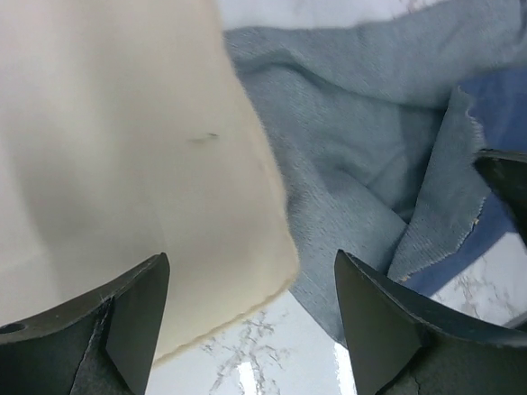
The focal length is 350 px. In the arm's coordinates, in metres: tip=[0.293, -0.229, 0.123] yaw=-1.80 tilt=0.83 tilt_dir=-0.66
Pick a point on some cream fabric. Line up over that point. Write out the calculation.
Cream fabric: pixel (115, 150)
Going straight down, the gripper lands at: (228, 246)
Gap right in the picture ~ -0.044 m
Gap up in the picture ~ 0.049 m
Picture right, in the arm's axes = (cos(yaw), sin(yaw)) = (cos(-1.80), sin(-1.80)) = (-0.227, -0.974)
Picture up, in the arm's axes = (-sin(yaw), cos(yaw)) = (0.974, -0.227)
Move = gap right * picture right + gap up * picture up = -0.044 * (-0.227, -0.974) + 0.049 * (0.974, -0.227) = (0.058, 0.032) m
Target = tip + move = (0.293, -0.229) + (0.058, 0.032) = (0.351, -0.197) m
Length of the move = sqrt(0.058**2 + 0.032**2) = 0.066 m
Lined up to begin with (within 0.02 m)? 0.066 >= 0.02, so no
